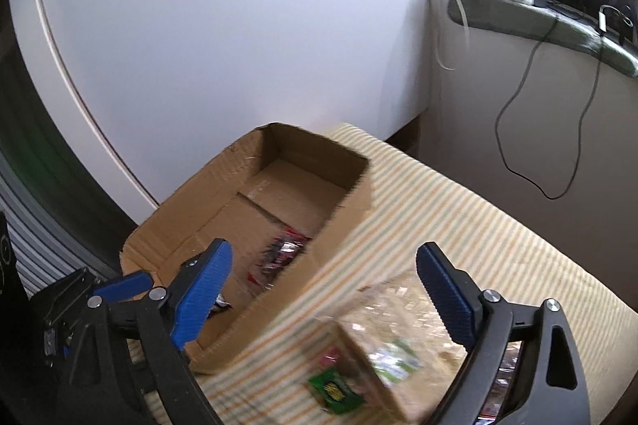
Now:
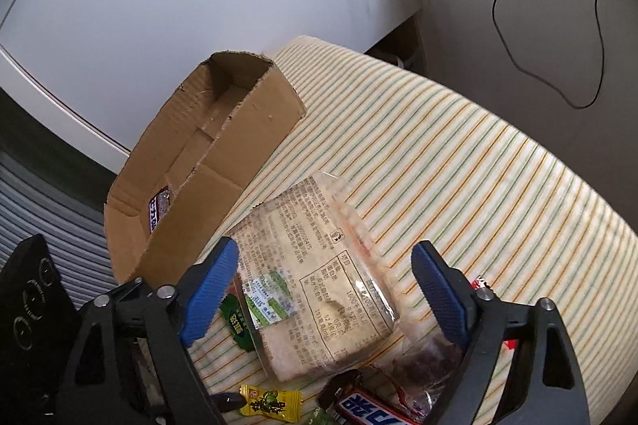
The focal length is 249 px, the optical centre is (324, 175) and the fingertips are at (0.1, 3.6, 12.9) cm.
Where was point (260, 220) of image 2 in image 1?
[375, 300]
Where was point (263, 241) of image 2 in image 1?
[381, 318]
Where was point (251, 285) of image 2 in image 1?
[376, 353]
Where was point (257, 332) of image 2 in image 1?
[385, 390]
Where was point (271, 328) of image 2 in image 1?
[401, 383]
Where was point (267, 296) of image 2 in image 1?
[394, 360]
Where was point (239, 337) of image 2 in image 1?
[338, 403]
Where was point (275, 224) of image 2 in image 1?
[393, 304]
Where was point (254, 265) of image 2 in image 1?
[377, 338]
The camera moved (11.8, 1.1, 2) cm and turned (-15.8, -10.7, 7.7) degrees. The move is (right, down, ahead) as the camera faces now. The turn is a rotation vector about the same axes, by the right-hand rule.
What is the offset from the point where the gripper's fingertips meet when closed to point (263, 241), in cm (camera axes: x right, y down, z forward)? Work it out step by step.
Match in image 1: (381, 318)
Lens distortion: too large to triangulate
Estimated depth ≈ 13.9 cm
Right of the camera ≈ -3.6 cm
Down from the camera ≈ 3.9 cm
Offset = (right, down, depth) - fingertips = (-3.6, 3.9, 13.9) - (0.1, 3.6, 12.9) = (-3.7, 0.3, 1.0) cm
Would closing now pinch that exact spot? maybe
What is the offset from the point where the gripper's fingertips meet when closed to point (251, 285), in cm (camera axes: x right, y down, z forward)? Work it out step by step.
Match in image 1: (376, 353)
Lens distortion: too large to triangulate
Estimated depth ≈ 12.9 cm
Right of the camera ≈ -4.2 cm
Down from the camera ≈ 6.3 cm
Offset = (right, down, depth) - fingertips = (-4.2, 6.3, 12.9) - (0.1, 3.6, 12.9) = (-4.3, 2.7, 0.0) cm
Would closing now pinch that exact spot? no
